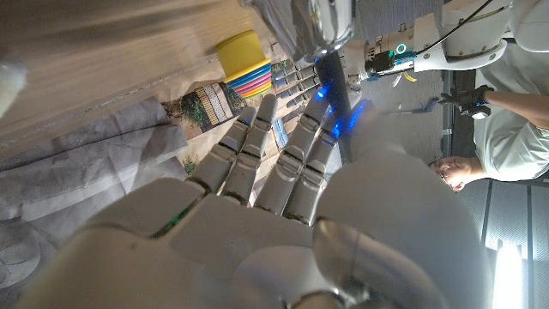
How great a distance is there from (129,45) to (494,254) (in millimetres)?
1967

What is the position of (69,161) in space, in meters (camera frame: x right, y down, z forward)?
(-0.517, 0.002, 0.473)

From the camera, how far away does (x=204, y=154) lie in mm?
660

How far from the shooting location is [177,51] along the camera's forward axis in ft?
0.679

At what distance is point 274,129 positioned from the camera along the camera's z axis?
0.850m

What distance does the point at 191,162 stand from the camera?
24.98 inches

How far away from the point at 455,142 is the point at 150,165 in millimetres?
2264

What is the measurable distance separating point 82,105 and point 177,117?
0.368m

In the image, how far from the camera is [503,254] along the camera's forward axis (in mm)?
1209

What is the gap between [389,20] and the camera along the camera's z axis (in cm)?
162.2

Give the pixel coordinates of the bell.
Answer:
(330, 21)

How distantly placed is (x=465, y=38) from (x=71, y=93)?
1.518 feet

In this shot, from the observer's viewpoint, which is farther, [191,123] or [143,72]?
[191,123]

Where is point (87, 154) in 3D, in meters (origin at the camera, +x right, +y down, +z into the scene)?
(-0.494, -0.017, 0.493)

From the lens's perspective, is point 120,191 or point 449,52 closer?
point 449,52

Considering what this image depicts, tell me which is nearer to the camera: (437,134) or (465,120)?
(465,120)

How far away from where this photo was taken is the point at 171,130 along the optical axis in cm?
59.8

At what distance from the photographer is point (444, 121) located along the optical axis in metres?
1.660

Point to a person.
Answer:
[493, 129]
